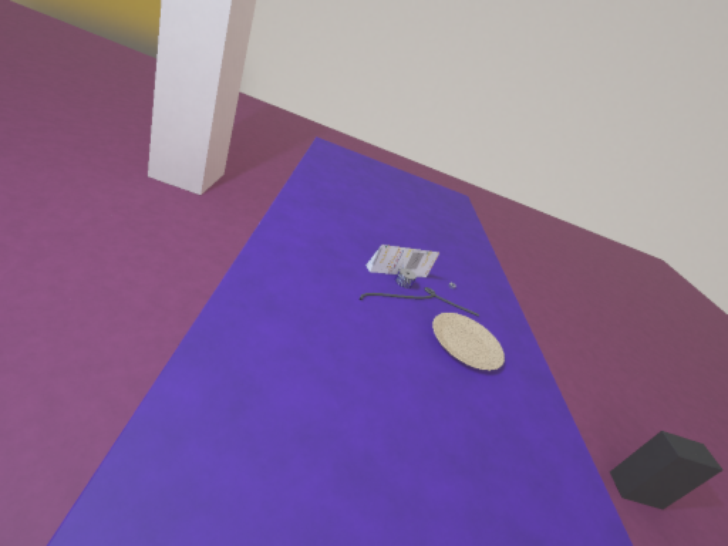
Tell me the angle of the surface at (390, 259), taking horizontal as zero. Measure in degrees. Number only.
90
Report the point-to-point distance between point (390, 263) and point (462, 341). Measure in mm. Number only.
202
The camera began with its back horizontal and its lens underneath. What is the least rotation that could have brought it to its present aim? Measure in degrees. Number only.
59
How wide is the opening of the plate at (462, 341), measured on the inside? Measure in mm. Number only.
129
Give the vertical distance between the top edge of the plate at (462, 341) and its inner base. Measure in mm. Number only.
8
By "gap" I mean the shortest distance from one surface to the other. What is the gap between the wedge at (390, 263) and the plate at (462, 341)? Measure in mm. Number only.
122
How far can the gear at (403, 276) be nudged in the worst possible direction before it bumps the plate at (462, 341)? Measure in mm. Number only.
85
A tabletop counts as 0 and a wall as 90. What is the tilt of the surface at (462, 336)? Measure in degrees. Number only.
0
